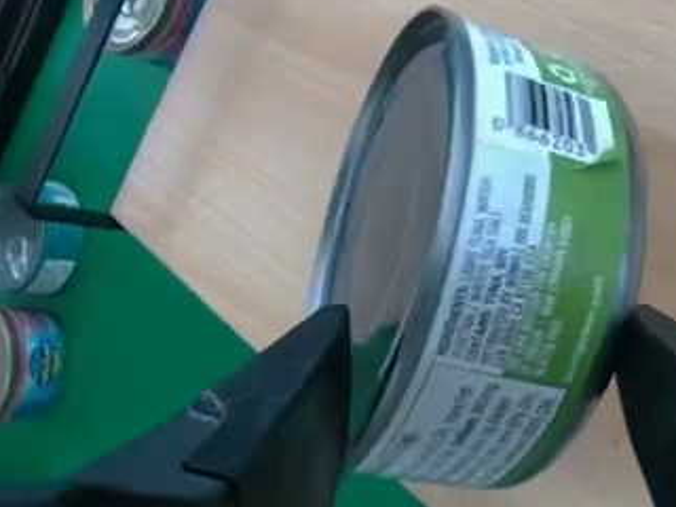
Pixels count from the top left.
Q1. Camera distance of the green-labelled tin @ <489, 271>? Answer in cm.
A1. About 9 centimetres.

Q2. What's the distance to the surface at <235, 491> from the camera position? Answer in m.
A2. About 0.06 metres.

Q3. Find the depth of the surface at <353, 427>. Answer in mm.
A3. Roughly 106 millimetres.

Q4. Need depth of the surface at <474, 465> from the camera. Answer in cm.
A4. I'd say 11 centimetres.

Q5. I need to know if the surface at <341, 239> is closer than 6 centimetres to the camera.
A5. no

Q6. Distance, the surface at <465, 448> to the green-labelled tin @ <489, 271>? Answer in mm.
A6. 30 millimetres

